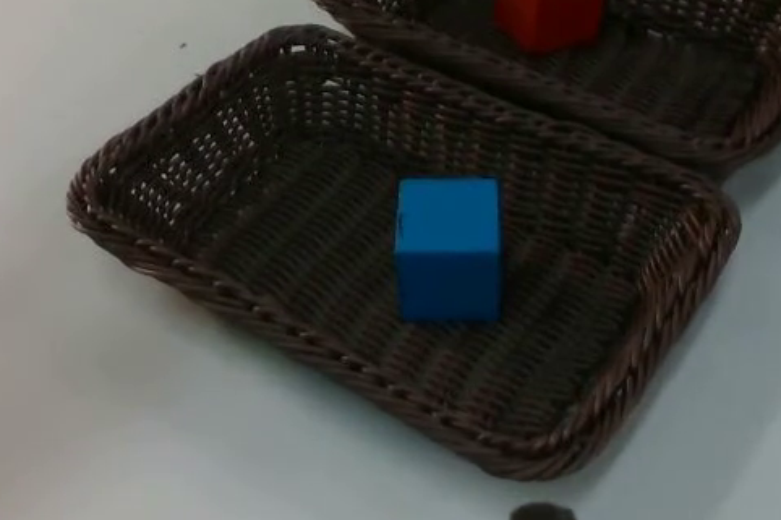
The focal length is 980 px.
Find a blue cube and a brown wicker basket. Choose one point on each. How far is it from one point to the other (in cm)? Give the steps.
Blue cube: at (449, 217), depth ≈ 46.6 cm
Brown wicker basket: at (247, 195), depth ≈ 55.1 cm
Gap across the image ≈ 11.3 cm
Depth gap = 55.1 - 46.6 = 8.5 cm
Straight-line distance = sqrt(gap across the image^2 + depth gap^2) = sqrt(11.3^2 + 8.5^2) = 14.1 cm
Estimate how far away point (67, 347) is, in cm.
49.7
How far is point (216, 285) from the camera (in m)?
0.44
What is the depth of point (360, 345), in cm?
47.7
